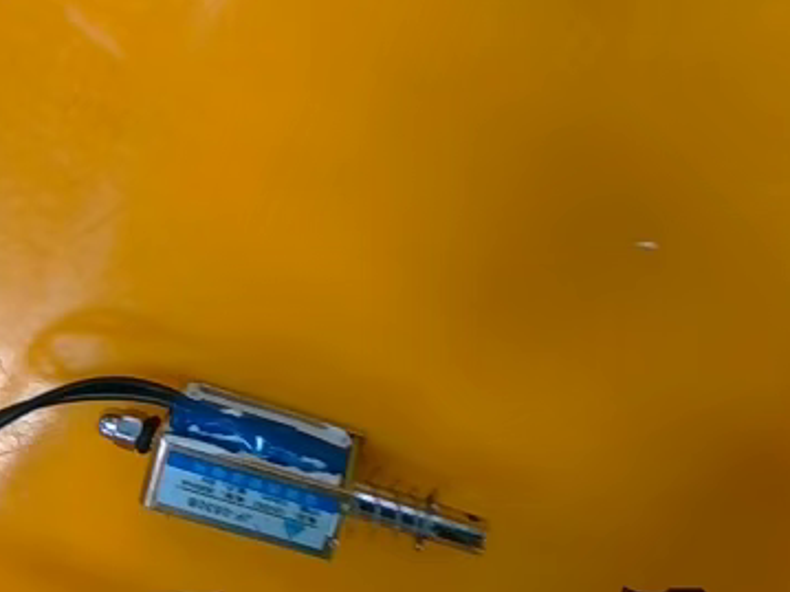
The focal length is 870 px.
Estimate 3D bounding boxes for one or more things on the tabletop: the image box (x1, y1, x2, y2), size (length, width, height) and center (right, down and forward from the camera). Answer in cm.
- blue solenoid: [99, 385, 486, 559]; [6.1, 1.5, 1.7]; [-1.4, 2.6, 13.6] cm

